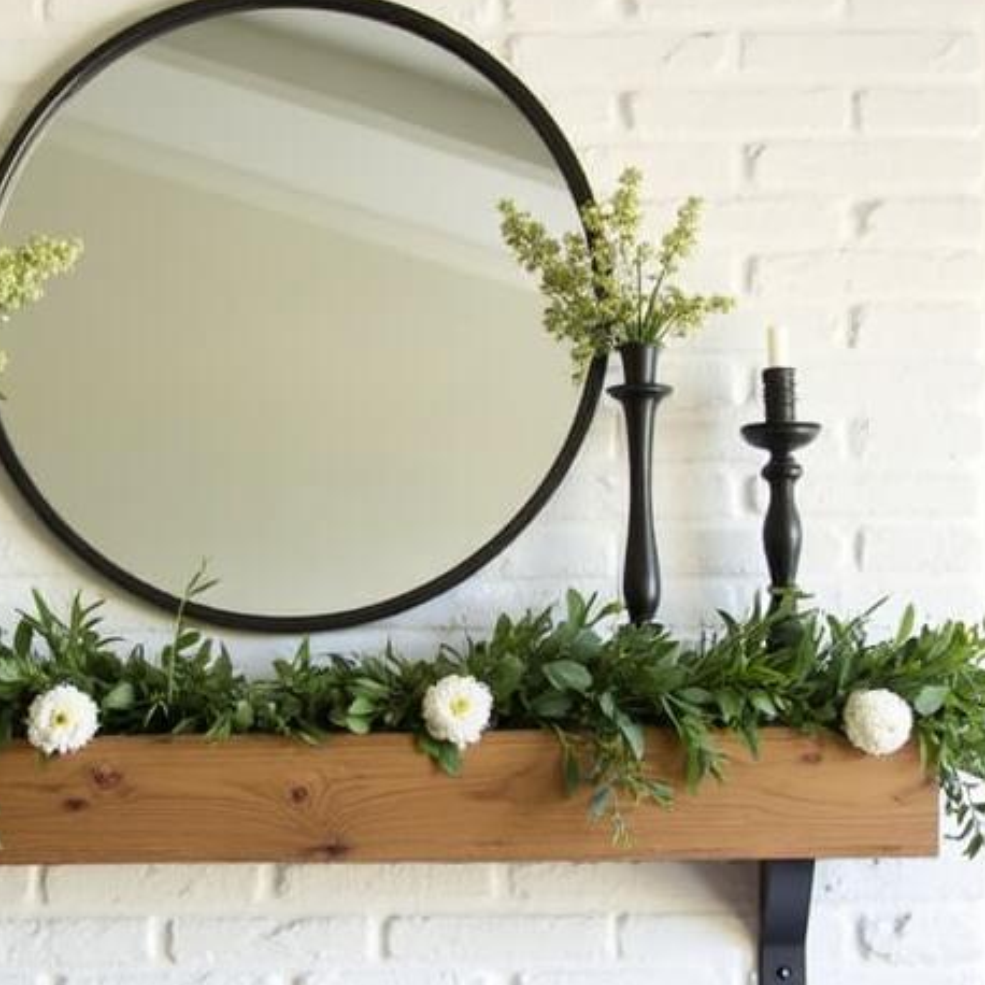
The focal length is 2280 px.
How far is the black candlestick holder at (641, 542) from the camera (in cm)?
249.6
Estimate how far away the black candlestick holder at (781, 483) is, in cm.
249.6
